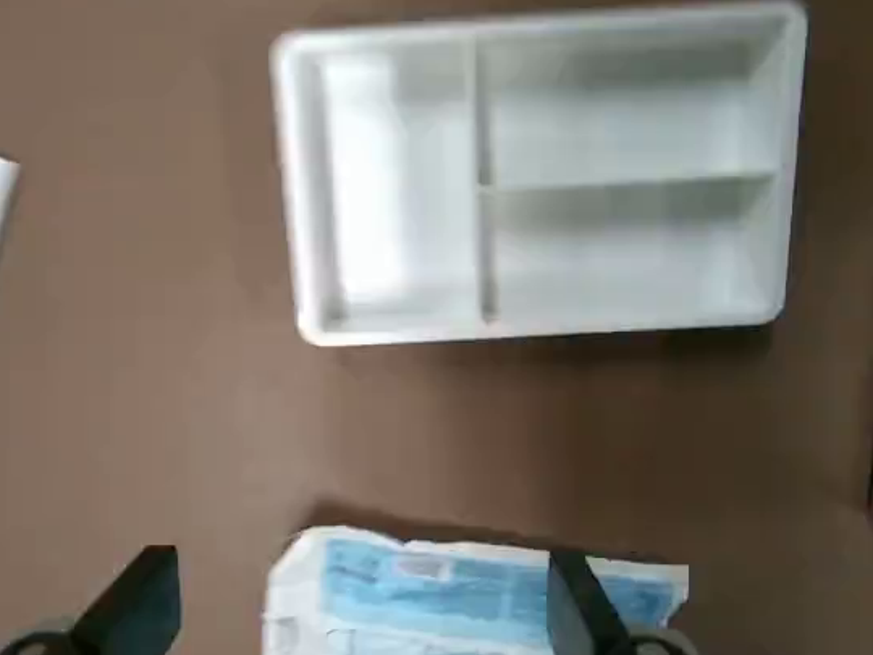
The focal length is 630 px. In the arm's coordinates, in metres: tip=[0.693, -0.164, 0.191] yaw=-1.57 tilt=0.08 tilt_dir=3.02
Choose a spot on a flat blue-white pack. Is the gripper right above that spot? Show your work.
Flat blue-white pack: pixel (469, 623)
Spot straight below the gripper: (395, 370)
Error right in the picture: about 0.042 m
Error up in the picture: about -0.150 m
Picture right, in the arm's axes = (cos(yaw), sin(yaw)) = (cos(-1.57), sin(-1.57)) = (0.001, -1.000)
Picture up, in the arm's axes = (-sin(yaw), cos(yaw)) = (1.000, 0.001)
Move = error right * picture right + error up * picture up = 0.042 * (0.001, -1.000) + (-0.150) * (1.000, 0.001) = (-0.150, -0.042) m
Target = tip + move = (0.693, -0.164) + (-0.150, -0.042) = (0.543, -0.206) m
Length of the move = sqrt((-0.150)^2 + (-0.042)^2) = 0.156 m
Lined up (within 0.02 m)? 0.156 >= 0.02, so no
